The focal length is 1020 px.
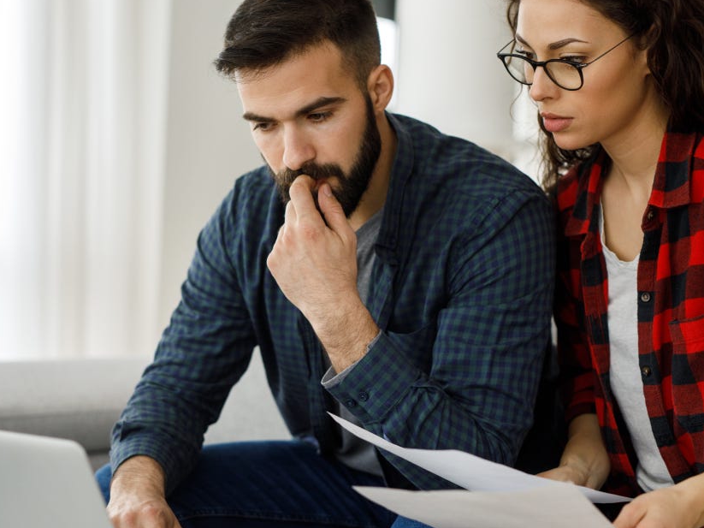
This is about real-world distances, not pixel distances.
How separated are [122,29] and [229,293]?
5.77 ft

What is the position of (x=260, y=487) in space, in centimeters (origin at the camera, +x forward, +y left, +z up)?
(151, 14, -33)

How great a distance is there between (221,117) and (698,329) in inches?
91.0

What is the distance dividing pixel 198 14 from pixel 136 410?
2.02 meters

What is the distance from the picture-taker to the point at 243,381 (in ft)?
6.24

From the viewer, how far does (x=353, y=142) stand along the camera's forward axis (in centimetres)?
144

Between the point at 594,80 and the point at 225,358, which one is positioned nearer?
the point at 594,80

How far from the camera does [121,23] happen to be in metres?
3.07

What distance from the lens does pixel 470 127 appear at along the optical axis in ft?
8.34

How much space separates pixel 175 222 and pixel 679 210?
2.18 meters

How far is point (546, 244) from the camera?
1.40 meters

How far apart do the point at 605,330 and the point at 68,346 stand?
2089mm

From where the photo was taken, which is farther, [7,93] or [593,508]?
[7,93]

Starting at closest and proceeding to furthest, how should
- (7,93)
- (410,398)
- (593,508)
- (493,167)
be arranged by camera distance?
1. (593,508)
2. (410,398)
3. (493,167)
4. (7,93)

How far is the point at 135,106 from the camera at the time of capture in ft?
10.3

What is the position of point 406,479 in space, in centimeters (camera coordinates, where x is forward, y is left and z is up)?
(146, -8, -31)

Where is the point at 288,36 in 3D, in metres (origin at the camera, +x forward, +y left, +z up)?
(1.39, 0.09, 0.31)

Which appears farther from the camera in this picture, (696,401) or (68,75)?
(68,75)

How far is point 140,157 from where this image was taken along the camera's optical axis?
318 cm

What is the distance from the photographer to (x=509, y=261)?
135 centimetres

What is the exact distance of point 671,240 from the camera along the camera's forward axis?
1.29m

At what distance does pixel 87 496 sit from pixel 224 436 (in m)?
1.13

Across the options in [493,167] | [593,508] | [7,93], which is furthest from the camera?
[7,93]
